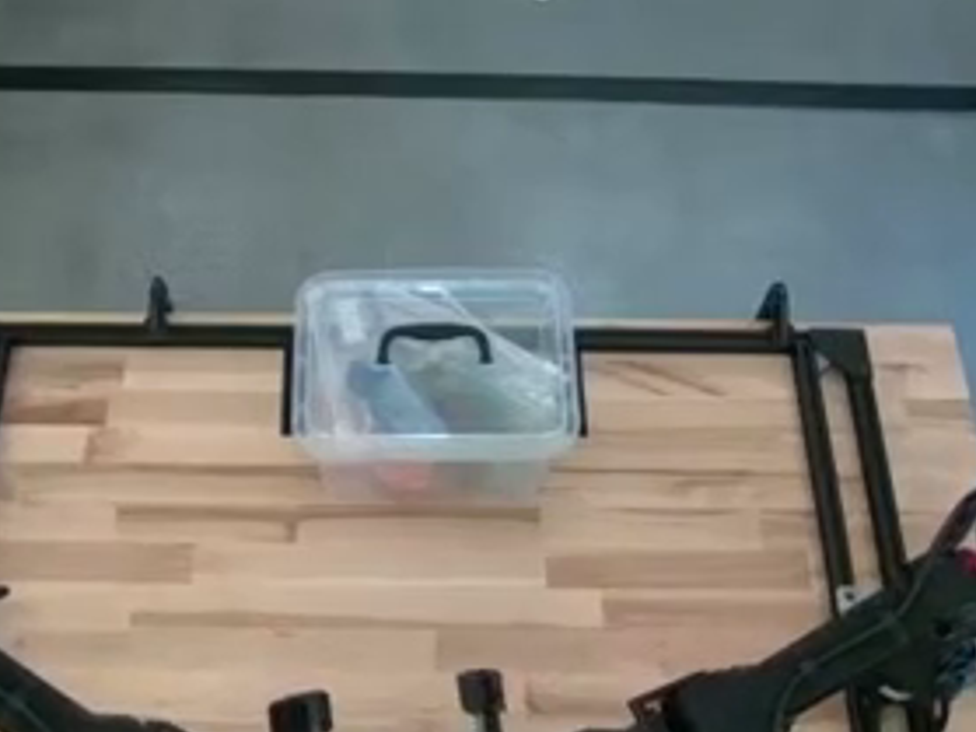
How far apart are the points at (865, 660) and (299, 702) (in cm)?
39.0
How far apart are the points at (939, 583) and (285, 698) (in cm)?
45.3
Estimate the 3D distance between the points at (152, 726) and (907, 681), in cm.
61.5
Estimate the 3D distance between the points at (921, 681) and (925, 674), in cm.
0.7
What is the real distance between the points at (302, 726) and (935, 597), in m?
0.433
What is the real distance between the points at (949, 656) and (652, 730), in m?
0.291
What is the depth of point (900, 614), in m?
0.689
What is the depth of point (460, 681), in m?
0.834
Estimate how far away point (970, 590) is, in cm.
66.9
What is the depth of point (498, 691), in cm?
84.1
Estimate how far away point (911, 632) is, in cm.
68.4
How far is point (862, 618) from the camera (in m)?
0.704
